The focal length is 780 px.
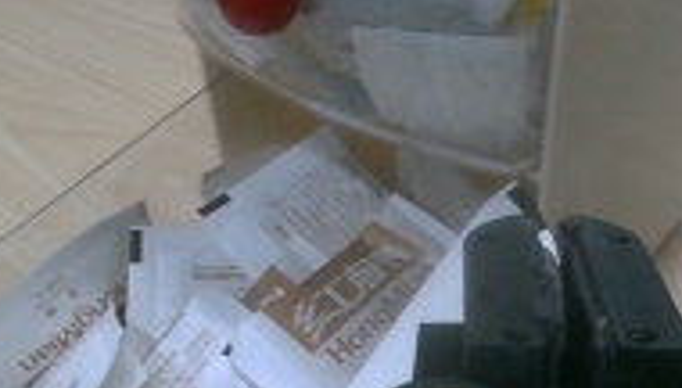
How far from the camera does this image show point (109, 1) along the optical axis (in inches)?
19.57

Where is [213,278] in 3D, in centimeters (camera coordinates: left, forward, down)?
(3.4, 22.8, 2.4)

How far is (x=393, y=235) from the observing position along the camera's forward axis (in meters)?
0.217

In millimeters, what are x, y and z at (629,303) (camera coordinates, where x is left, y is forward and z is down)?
(-31, 78, 12)

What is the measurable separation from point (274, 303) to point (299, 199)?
0.137 ft

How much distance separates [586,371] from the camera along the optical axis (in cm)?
7.7

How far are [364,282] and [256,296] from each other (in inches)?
1.19

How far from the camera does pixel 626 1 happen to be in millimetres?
160

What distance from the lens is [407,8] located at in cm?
15.7

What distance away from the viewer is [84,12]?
487 millimetres

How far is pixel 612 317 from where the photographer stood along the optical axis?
0.076m

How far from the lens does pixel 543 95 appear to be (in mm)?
155

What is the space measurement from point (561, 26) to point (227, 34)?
96 millimetres

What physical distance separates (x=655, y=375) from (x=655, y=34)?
130 millimetres

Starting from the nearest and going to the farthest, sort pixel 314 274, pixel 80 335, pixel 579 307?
pixel 579 307 → pixel 314 274 → pixel 80 335

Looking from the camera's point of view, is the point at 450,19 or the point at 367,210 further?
the point at 367,210

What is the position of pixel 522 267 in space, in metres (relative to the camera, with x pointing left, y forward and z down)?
(-0.022, 0.092, 0.009)

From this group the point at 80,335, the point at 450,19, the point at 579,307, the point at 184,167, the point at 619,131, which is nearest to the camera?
the point at 579,307

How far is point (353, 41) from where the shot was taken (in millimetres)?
170

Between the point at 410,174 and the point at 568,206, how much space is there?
6.1cm

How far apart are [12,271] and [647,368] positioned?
7.41 inches

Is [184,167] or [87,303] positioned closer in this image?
[87,303]
